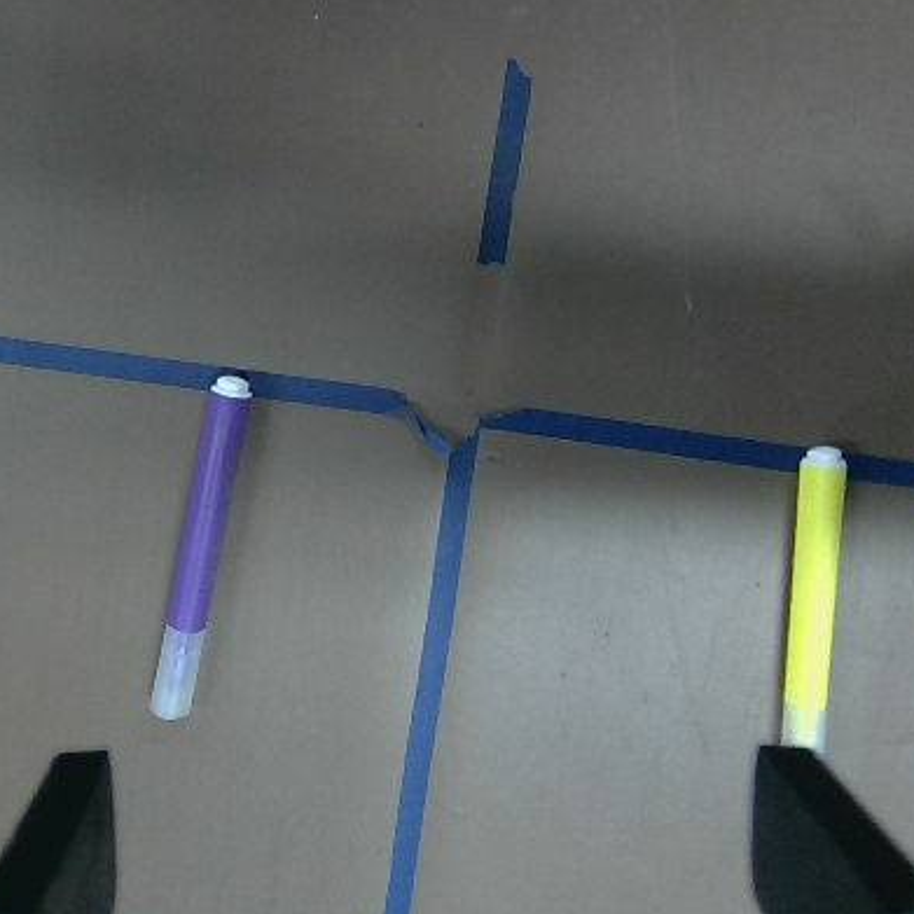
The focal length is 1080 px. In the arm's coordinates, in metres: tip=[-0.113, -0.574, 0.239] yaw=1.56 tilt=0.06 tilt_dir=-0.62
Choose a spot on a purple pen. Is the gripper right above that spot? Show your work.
Purple pen: pixel (225, 419)
Spot straight below the gripper: (408, 432)
Error right in the image: about -0.068 m
Error up in the image: about 0.006 m
Image right, in the arm's axes = (cos(yaw), sin(yaw)) = (cos(1.56), sin(1.56)) = (0.011, 1.000)
Image up, in the arm's axes = (-sin(yaw), cos(yaw)) = (-1.000, 0.011)
Move = error right * image right + error up * image up = -0.068 * (0.011, 1.000) + 0.006 * (-1.000, 0.011) = (-0.007, -0.068) m
Goal = tip + move = (-0.113, -0.574) + (-0.007, -0.068) = (-0.120, -0.642) m
Length of the move = sqrt((-0.007)^2 + (-0.068)^2) = 0.068 m
Lined up (within 0.02 m)? 0.068 >= 0.02, so no
